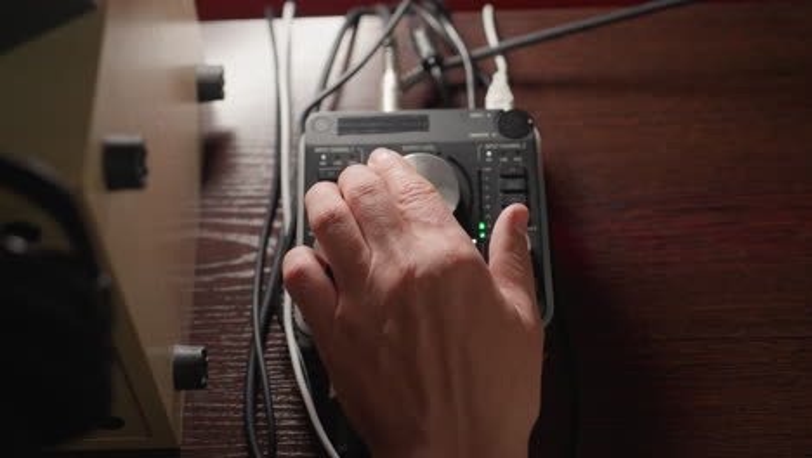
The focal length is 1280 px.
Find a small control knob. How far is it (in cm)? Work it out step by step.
Position in the image: (438, 176)
Endpoints: (417, 153), (458, 203)
Size in the image = √((458 - 417)² + (203 - 153)²) = 65 px
True size ≈ 3.2 cm
Depth = focal length · true size / size in the image = 1280 · 3.2 / 65 = 63.0 cm
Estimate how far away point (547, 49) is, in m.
0.757
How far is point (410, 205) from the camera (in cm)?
59.2
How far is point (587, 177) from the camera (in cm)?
70.5
